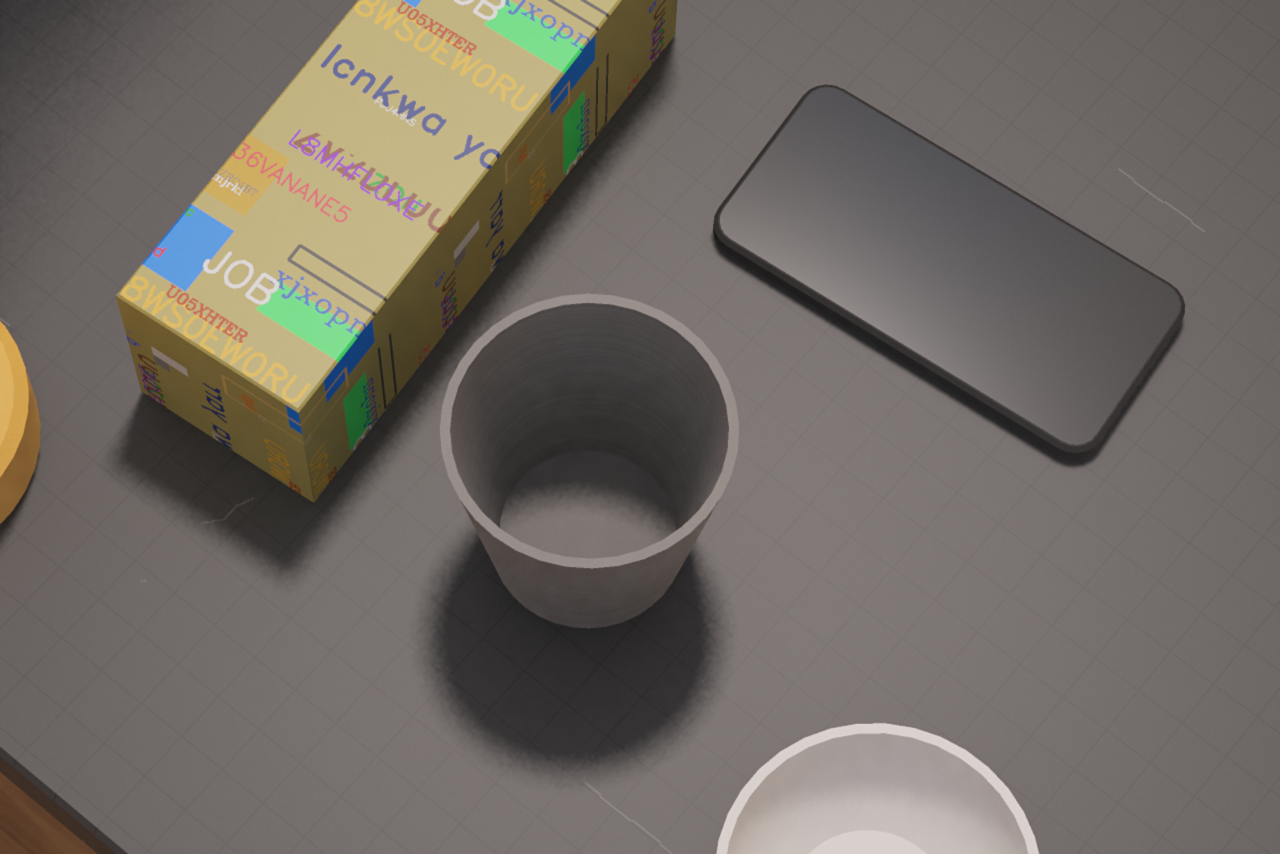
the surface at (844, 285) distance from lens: 113.9cm
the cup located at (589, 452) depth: 111.9cm
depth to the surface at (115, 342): 113.5cm
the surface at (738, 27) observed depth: 118.6cm
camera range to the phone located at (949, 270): 114.2cm
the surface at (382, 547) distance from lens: 110.9cm
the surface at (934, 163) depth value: 115.8cm
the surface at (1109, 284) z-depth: 114.2cm
